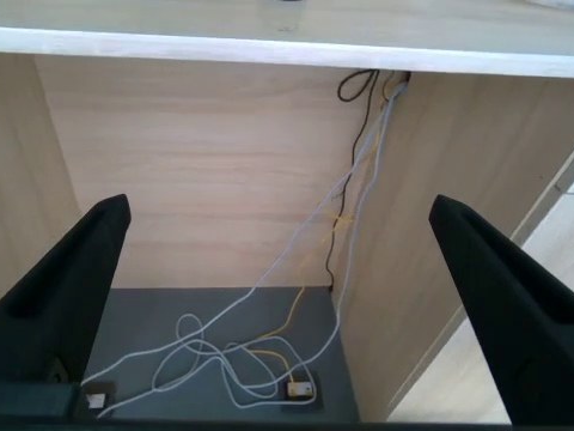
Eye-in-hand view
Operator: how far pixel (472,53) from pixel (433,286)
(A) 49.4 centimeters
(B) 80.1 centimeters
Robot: A
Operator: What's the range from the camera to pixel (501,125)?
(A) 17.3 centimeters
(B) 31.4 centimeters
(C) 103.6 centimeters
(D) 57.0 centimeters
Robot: D
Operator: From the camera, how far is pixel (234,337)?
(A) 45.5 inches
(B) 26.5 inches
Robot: A
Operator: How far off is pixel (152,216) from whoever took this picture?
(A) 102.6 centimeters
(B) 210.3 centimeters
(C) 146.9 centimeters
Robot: A
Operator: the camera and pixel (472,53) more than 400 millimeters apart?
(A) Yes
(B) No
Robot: B
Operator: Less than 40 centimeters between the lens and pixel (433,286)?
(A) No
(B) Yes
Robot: A
